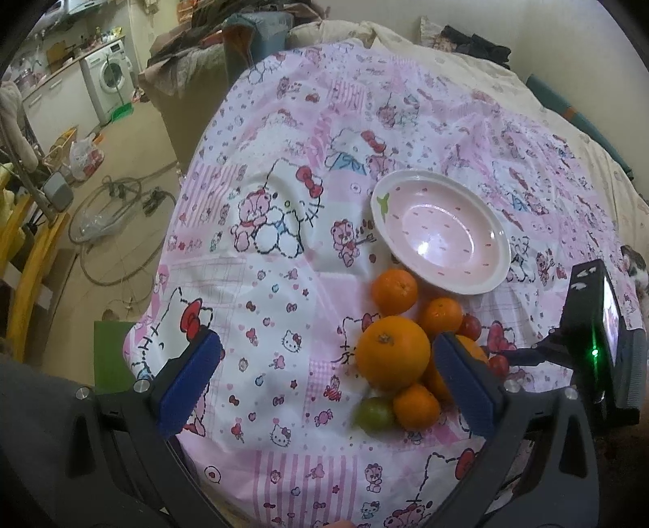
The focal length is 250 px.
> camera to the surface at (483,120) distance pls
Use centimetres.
46.6 centimetres.
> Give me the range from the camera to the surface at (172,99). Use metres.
0.535 metres.
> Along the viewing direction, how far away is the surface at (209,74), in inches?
19.5 inches.
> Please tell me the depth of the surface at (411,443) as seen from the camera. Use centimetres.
16.3 centimetres.
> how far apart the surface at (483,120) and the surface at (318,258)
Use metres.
0.578 metres.
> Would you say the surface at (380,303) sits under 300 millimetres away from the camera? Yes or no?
Yes.
